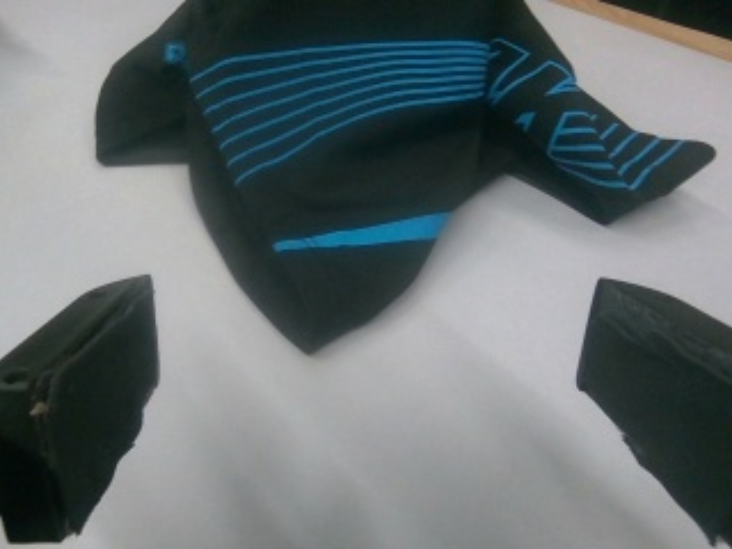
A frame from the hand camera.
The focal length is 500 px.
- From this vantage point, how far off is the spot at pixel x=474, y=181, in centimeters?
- The spot at pixel x=474, y=181 sits about 22.8 cm away.
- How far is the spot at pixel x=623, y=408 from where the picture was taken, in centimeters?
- Depth: 8.8 cm.
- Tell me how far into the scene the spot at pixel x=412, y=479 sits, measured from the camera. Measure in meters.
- It's about 0.147 m away.
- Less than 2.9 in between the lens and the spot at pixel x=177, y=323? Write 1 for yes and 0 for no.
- 0
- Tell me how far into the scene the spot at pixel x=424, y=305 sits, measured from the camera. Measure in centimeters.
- 19.0 cm.
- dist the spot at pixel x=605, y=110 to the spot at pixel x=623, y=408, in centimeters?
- Roughly 17.3 cm.
